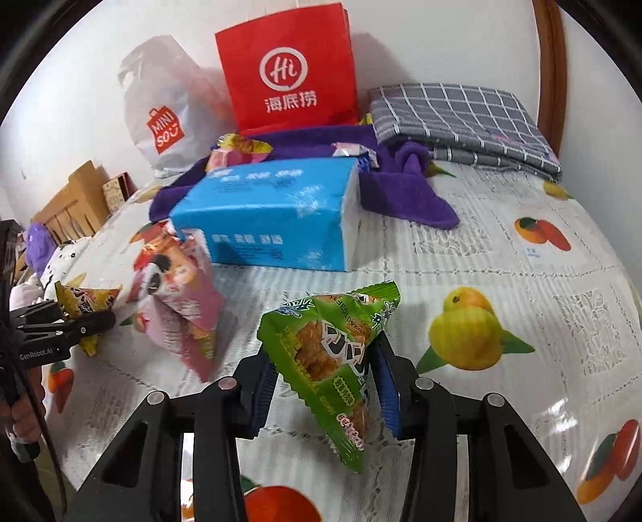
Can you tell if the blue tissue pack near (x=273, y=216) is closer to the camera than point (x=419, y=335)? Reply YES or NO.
NO
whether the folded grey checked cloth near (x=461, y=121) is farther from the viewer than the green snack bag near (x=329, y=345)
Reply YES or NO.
YES
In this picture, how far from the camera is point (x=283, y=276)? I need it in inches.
around 7.3 in
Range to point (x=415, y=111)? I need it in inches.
around 12.6 in
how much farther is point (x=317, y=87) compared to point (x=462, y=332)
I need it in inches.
around 7.4 in
